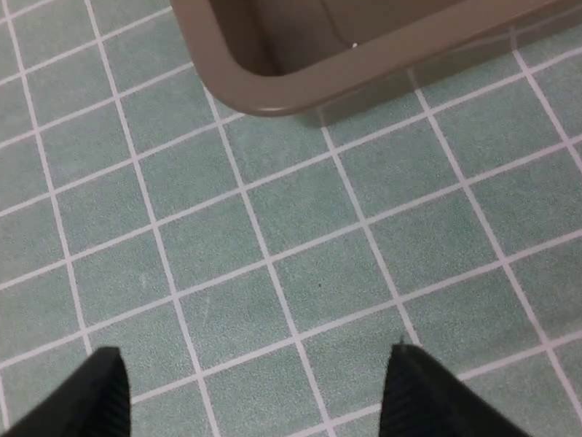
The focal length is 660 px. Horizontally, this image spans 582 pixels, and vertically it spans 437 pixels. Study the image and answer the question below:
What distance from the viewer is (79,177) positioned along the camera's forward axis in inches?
13.21

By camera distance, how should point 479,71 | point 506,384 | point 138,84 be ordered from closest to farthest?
point 506,384
point 479,71
point 138,84

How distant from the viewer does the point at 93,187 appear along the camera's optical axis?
1.090 ft

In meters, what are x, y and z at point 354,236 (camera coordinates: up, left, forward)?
(-0.008, -0.029, 0.303)

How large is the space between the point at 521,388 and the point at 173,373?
0.15 metres

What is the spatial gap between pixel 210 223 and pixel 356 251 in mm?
71

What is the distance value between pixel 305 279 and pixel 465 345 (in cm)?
7.3

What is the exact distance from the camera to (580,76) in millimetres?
311

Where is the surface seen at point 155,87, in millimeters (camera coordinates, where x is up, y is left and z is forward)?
(70, 72, 346)

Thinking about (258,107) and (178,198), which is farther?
(178,198)

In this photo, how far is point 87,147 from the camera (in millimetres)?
341

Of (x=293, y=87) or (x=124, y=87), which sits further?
(x=124, y=87)

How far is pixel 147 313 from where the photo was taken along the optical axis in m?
0.31

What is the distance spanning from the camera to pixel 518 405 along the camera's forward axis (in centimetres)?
27.2

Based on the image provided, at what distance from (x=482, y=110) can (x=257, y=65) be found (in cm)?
10.7

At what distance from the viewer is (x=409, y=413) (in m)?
0.10

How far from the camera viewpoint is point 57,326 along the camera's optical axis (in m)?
0.31

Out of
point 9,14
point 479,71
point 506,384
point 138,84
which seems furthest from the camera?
point 9,14

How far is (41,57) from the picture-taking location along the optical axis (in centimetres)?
36.4

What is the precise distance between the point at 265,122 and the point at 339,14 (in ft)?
0.22

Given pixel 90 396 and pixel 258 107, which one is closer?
pixel 90 396

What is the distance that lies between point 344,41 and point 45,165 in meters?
0.17

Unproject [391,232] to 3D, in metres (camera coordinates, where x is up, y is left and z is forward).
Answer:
(-0.006, -0.045, 0.302)
